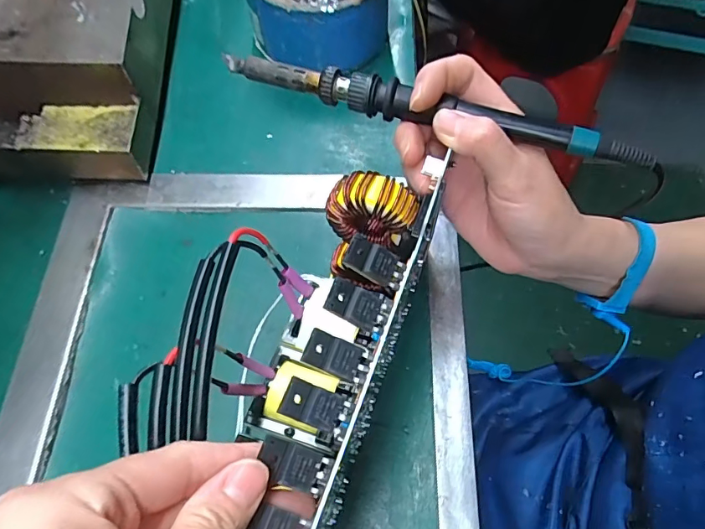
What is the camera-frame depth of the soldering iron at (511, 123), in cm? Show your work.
Edge pixels: (223, 58), (659, 167)
Real size parallel to the image plane ≈ 24.1 cm
Size in pixels = √((659 − 223)² + (167 − 58)²) = 449 px
Focal length ≈ 470 px
Depth = focal length × real size / size in pixels = 470 × 24.1 / 449 = 25.2 cm
